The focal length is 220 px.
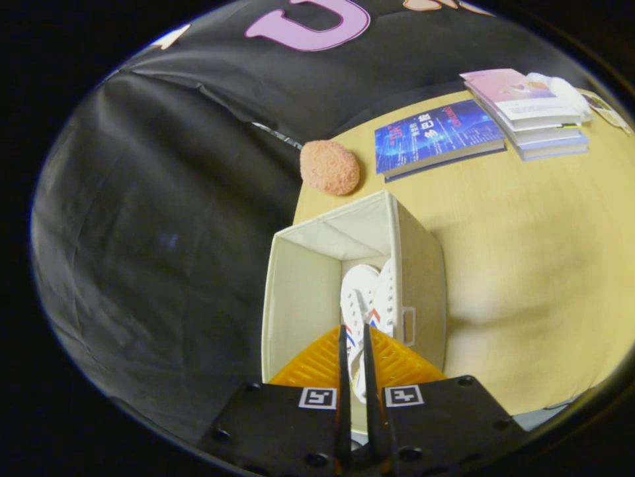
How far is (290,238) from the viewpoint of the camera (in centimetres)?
33.2

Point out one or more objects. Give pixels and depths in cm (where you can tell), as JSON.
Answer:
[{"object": "round pink-orange sponge", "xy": [329, 166], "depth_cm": 45.6}, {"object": "light wooden table", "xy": [541, 265]}, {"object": "white cloth", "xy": [564, 90]}, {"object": "blue book", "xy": [437, 136], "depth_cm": 33.0}, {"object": "cream fabric storage box", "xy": [299, 297], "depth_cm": 33.1}]

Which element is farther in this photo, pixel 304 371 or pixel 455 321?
pixel 455 321

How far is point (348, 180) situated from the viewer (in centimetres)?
45.1

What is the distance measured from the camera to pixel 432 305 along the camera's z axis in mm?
214

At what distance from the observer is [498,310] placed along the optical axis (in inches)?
8.00

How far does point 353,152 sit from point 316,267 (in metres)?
0.399

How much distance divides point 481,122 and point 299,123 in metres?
0.623

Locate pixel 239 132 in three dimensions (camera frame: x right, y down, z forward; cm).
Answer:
(-28.7, -42.0, 64.0)

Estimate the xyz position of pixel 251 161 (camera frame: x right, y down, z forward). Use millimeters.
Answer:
(-231, -295, 675)

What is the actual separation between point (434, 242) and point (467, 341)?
17.6 cm

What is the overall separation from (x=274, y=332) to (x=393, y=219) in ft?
0.787

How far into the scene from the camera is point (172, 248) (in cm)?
50.9

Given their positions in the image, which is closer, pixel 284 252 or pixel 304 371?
pixel 304 371

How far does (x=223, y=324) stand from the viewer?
0.577 m

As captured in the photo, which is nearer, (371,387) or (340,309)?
(371,387)

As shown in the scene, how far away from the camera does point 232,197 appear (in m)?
0.633

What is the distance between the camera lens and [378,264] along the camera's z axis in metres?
0.368
